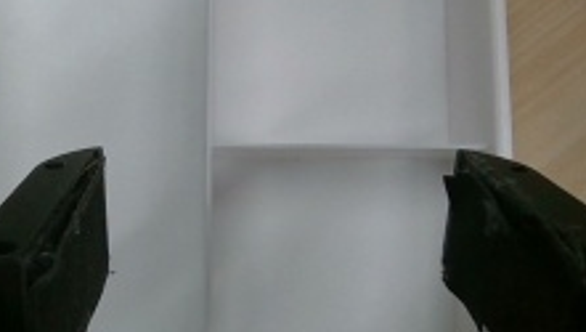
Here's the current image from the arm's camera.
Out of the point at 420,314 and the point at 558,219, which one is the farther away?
It's the point at 420,314.

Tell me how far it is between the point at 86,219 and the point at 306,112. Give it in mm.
About 105 millimeters, straight-line.

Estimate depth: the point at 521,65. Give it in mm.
The point at 521,65 sits about 190 millimeters away.

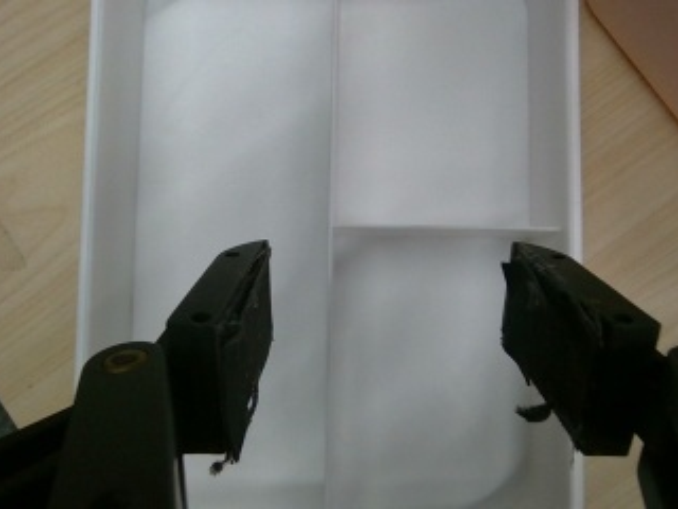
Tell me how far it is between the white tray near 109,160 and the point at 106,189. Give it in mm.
About 10 millimeters, straight-line.

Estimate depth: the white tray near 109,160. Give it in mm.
The white tray near 109,160 sits about 159 millimeters away.

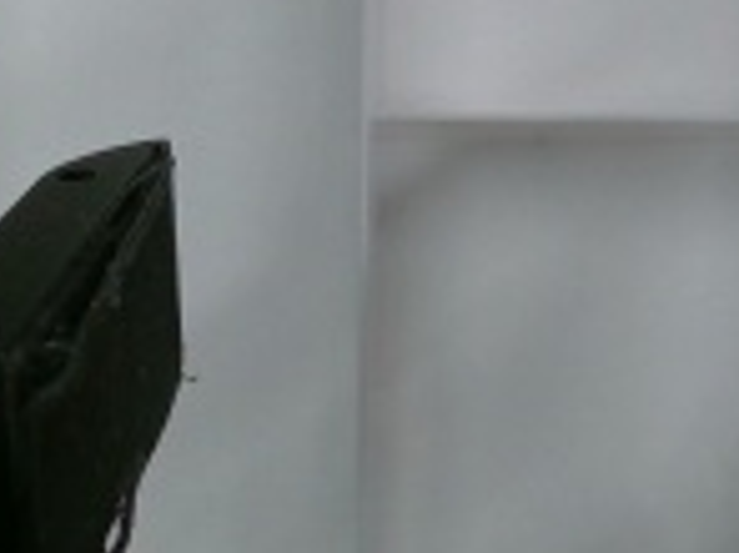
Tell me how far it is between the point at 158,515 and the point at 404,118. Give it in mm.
About 74 millimeters, straight-line.

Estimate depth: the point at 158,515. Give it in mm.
The point at 158,515 sits about 180 millimeters away.

